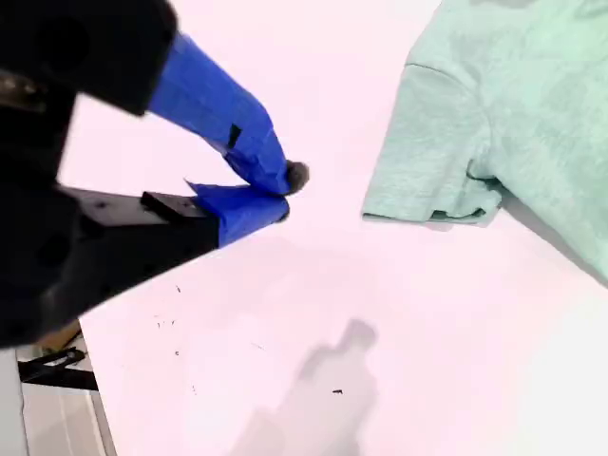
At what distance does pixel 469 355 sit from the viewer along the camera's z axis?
120mm

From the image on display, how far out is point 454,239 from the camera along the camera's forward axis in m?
0.13

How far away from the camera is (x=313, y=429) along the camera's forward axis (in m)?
0.15

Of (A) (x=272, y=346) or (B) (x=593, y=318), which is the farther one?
(A) (x=272, y=346)

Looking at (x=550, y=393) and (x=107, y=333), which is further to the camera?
(x=107, y=333)

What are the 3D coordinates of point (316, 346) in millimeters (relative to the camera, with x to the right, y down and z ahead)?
(4, 47, 155)

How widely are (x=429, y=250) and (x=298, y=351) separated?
7.0 centimetres

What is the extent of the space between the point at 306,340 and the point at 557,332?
0.297 ft

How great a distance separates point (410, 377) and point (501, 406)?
2.9cm

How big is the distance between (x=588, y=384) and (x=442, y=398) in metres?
0.04

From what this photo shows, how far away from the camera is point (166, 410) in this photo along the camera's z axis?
20.2 cm

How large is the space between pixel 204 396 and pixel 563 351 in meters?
0.16

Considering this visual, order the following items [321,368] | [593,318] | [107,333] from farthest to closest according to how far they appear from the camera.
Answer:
[107,333]
[321,368]
[593,318]

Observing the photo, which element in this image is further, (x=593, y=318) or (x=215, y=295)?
(x=215, y=295)

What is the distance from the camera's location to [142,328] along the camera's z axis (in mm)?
235

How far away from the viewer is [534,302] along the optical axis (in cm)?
11.4

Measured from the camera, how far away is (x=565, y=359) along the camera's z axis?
106 mm

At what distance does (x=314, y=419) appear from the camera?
0.15 m

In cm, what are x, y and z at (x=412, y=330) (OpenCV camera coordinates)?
(3.8, 3.5, 13.3)

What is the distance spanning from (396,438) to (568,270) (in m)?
0.08

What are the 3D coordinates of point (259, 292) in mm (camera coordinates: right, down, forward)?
(-23, 29, 182)

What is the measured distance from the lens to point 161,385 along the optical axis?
0.21 m

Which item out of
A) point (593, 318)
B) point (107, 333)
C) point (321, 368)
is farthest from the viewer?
point (107, 333)
